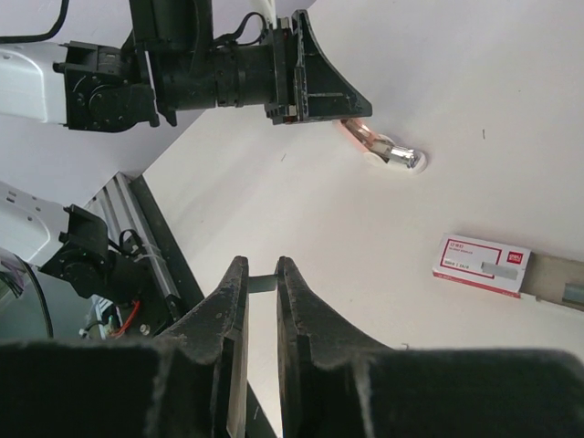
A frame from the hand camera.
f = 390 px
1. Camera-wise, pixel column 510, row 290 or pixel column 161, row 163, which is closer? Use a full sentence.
Between pixel column 161, row 163 and pixel column 510, row 290, the nearer to the camera turns out to be pixel column 510, row 290.
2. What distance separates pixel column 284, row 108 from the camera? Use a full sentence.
The camera is separated from pixel column 284, row 108 by 369 millimeters.
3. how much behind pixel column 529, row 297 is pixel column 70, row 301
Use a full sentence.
In this image, pixel column 70, row 301 is behind pixel column 529, row 297 by roughly 309 millimeters.
